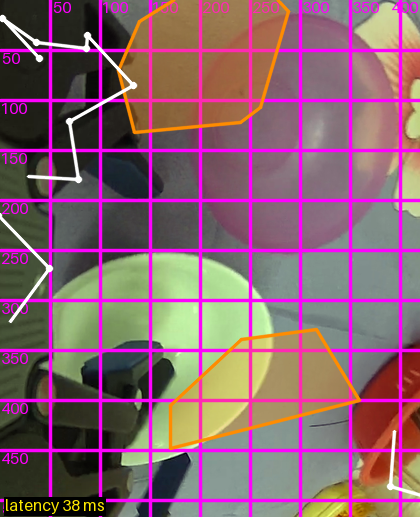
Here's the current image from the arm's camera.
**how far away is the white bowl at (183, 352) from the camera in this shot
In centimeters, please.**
roughly 18.7 cm

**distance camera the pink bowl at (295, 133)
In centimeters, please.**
roughly 18.4 cm

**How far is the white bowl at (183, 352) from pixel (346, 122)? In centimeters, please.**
roughly 14.1 cm

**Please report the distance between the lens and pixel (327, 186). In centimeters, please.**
roughly 17.4 cm

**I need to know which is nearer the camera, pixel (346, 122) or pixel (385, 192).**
pixel (346, 122)

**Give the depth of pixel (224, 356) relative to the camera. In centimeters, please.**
roughly 17.8 cm

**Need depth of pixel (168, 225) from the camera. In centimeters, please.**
roughly 17.9 cm

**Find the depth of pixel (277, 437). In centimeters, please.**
roughly 30.1 cm

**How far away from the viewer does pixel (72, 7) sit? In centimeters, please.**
roughly 6.2 cm

